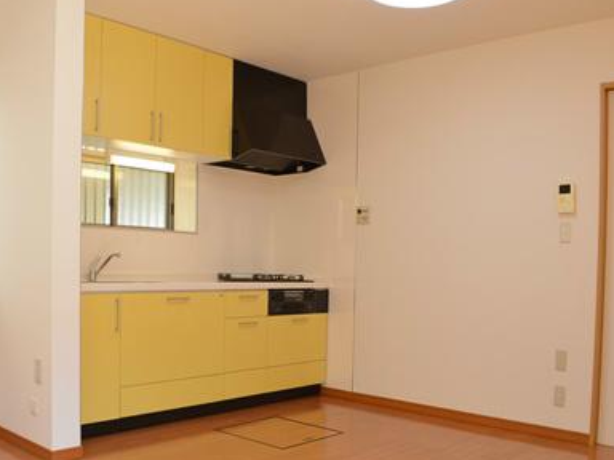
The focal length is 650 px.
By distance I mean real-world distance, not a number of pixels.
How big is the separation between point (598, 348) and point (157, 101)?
10.1ft

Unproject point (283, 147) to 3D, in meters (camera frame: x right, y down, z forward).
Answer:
(-0.18, -0.60, 4.85)

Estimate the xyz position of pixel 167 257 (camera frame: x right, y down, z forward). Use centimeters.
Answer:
(-103, 20, 471)

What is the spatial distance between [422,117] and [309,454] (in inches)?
99.2

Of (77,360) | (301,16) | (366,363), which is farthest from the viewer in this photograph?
(366,363)

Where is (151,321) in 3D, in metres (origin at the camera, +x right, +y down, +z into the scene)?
(-0.94, 0.55, 3.81)

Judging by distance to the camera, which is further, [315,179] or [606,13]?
[315,179]

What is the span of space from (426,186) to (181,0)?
208 cm

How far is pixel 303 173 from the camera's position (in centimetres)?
540

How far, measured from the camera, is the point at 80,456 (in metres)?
3.20

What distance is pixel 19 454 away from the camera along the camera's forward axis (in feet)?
10.6

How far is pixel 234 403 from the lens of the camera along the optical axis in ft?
14.7

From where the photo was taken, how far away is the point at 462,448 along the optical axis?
3746mm

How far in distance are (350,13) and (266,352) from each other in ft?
7.49

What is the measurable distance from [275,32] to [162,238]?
161 centimetres

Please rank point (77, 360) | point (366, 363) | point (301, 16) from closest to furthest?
1. point (77, 360)
2. point (301, 16)
3. point (366, 363)

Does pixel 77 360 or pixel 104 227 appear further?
pixel 104 227

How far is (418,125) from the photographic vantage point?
189 inches

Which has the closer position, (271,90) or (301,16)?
(301,16)

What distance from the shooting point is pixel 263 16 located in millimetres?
3991

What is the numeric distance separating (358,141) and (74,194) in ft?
8.07

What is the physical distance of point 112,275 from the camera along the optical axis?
4296 millimetres

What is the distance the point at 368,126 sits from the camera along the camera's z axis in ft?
16.6
